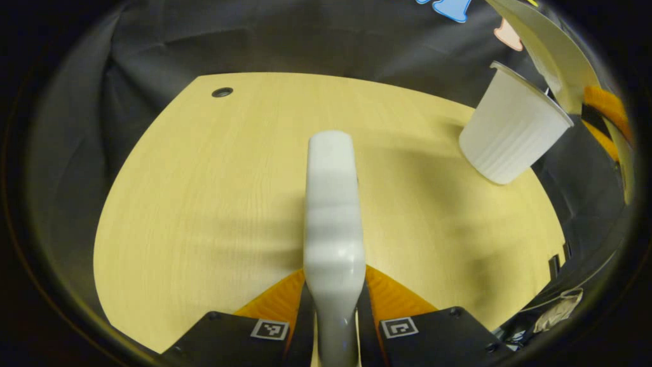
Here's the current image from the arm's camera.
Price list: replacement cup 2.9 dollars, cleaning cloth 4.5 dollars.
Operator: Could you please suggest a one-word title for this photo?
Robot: Gripping
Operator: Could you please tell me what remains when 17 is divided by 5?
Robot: The remainder is 2.
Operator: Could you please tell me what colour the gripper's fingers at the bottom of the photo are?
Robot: The gripper's fingers are orange.
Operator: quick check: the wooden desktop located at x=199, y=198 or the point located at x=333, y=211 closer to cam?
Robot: point located at x=333, y=211
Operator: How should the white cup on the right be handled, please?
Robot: Gently, without squeezing hard.
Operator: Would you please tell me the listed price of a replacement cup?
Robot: The replacement cup costs 2.9 dollars.
